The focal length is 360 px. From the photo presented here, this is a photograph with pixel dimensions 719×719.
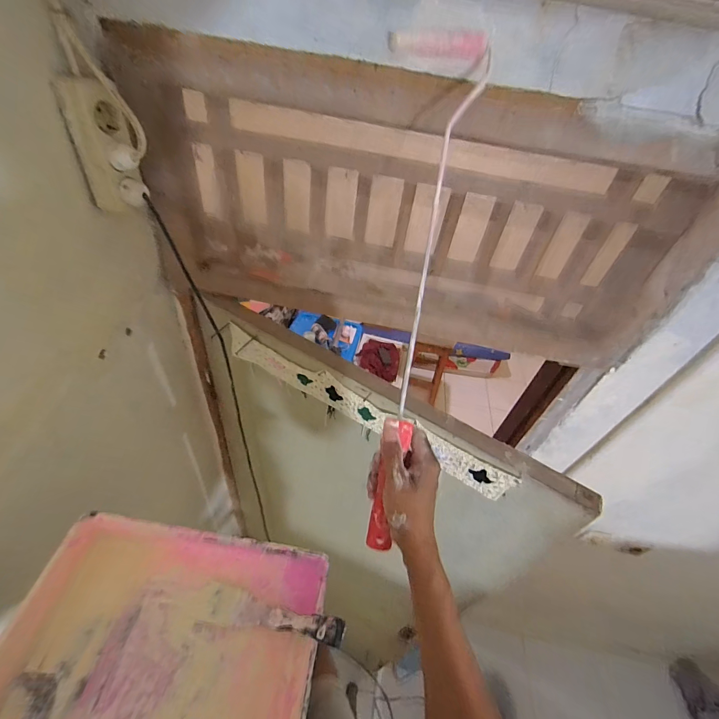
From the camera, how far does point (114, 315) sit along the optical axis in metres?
0.62

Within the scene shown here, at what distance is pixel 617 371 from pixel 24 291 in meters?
0.99

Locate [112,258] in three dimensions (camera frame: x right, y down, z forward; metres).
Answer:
(-0.404, -0.165, 0.585)

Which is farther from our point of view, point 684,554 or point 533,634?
point 533,634

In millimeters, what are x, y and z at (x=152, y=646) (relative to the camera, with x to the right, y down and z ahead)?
(-261, 363, 453)

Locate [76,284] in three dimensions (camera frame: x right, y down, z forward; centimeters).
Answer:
(-42.5, -11.3, 53.9)

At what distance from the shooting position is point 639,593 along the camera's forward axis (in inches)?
60.64

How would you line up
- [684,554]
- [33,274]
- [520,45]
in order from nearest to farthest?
[520,45] → [33,274] → [684,554]

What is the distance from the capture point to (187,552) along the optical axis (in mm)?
512

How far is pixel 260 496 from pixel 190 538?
658 millimetres

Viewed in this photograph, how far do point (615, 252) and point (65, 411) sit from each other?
0.95 meters

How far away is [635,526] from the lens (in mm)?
1294

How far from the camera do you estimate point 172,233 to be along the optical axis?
641mm

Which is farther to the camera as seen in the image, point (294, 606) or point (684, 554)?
point (684, 554)

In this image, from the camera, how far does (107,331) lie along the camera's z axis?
24.29 inches

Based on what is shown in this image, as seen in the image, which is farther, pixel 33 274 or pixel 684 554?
pixel 684 554

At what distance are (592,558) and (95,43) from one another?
2.15 m

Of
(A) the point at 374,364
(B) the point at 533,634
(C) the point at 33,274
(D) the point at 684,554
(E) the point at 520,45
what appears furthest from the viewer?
(A) the point at 374,364

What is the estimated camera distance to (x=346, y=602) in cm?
106.6

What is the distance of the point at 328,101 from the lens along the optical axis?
0.48 metres

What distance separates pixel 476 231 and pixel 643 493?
1.19 metres

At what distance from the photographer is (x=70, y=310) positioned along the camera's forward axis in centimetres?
53.6

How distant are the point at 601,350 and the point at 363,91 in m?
0.61
